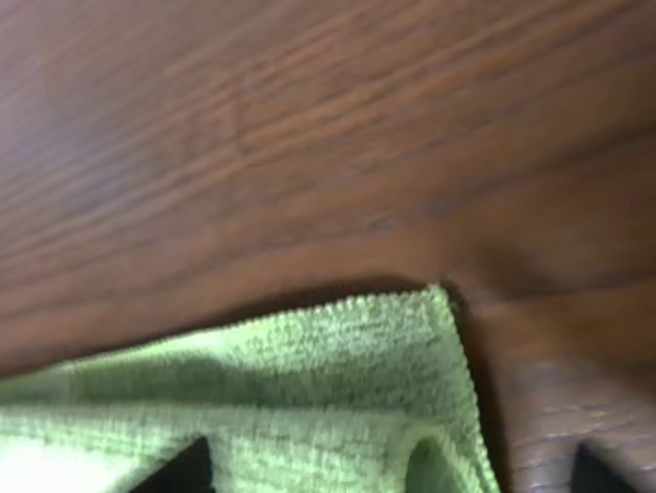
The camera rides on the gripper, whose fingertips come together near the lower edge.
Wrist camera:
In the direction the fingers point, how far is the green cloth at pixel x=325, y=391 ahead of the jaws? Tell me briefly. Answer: 6.2 centimetres more.
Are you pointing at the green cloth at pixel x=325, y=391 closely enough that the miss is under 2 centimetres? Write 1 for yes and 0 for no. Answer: 0
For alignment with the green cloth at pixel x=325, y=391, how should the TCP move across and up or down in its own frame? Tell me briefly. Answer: The gripper should go 1.7 centimetres left and 3.0 centimetres down.
